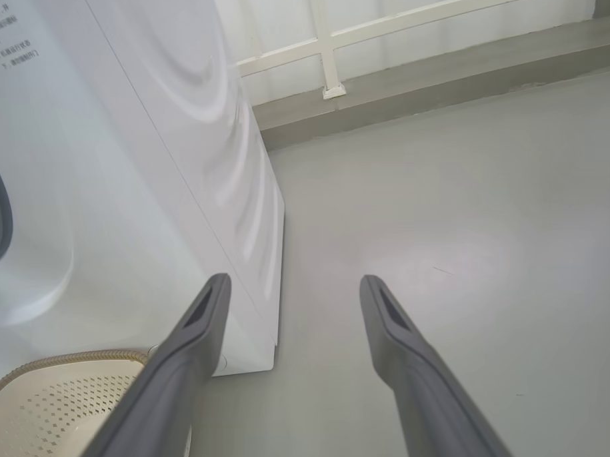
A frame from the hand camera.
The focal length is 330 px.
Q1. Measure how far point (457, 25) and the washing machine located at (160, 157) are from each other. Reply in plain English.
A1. Roughly 115.5 cm.

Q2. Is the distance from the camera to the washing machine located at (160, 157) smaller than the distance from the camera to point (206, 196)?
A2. yes

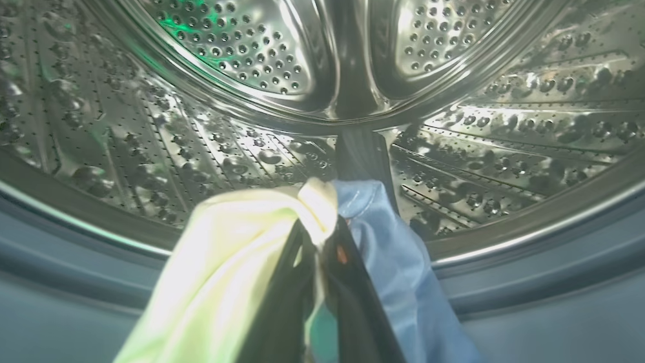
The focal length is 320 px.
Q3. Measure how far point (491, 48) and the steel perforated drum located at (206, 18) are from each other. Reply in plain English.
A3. Roughly 32.3 cm.

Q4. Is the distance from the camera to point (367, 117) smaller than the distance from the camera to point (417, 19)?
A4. no

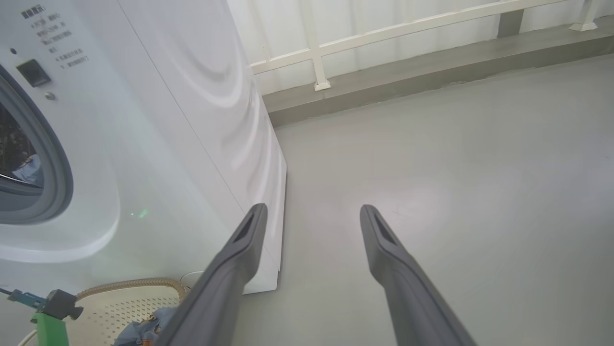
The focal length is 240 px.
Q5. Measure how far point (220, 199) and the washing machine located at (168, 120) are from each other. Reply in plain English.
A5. Roughly 11.9 cm.

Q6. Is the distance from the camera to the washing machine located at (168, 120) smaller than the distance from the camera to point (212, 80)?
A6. yes

